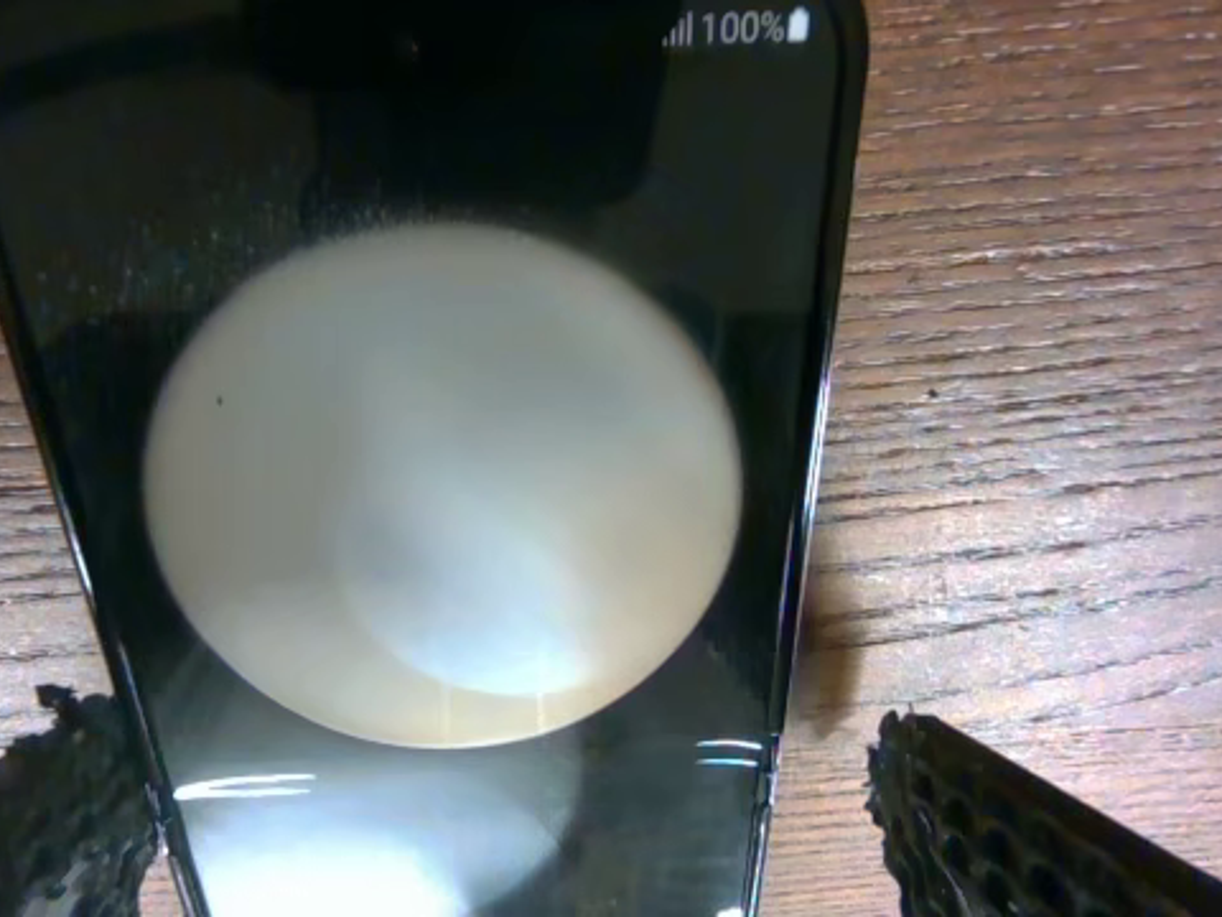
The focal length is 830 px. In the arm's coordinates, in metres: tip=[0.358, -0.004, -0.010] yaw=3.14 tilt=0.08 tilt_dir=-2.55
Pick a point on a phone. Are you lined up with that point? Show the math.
Phone: at (197, 141)
Going straight down, the gripper lands at: (527, 751)
Error right in the image ≈ -0.026 m
Error up in the image ≈ 0.065 m
Image right, in the arm's axes = (cos(yaw), sin(yaw)) = (cos(3.14), sin(3.14)) = (-1.000, 0.002)
Image up, in the arm's axes = (-sin(yaw), cos(yaw)) = (-0.002, -1.000)
Move = error right × image right + error up × image up = -0.026 × (-1.000, 0.002) + 0.065 × (-0.002, -1.000) = (0.026, -0.065) m
Target = tip + move = (0.358, -0.004) + (0.026, -0.065) = (0.384, -0.069) m
Length of the move = √(0.026² + (-0.065)²) = 0.070 m
Lined up (within 0.02 m)? 0.070 ≥ 0.02, so no
